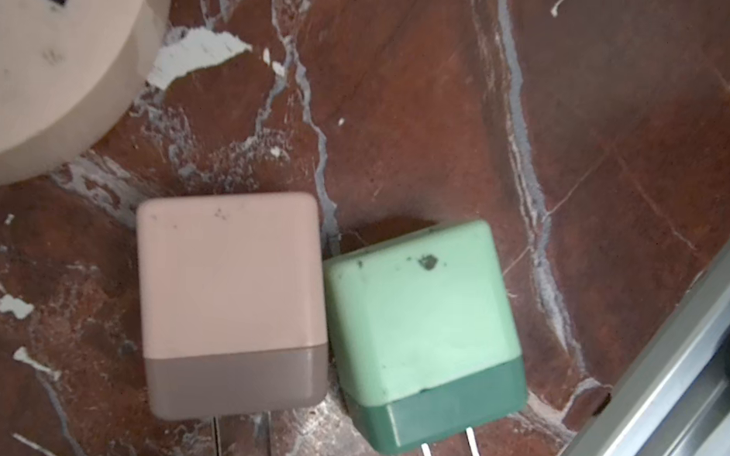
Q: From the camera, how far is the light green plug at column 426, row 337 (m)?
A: 0.123 meters
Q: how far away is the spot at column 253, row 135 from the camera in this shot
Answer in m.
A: 0.137 meters
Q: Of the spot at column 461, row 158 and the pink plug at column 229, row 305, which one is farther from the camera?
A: The spot at column 461, row 158
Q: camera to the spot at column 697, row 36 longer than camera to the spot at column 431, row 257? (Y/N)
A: Y
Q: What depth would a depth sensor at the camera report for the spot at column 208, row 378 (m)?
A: 0.107 meters
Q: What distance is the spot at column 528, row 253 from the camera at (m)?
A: 0.161 meters
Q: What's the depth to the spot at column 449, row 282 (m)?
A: 0.125 meters
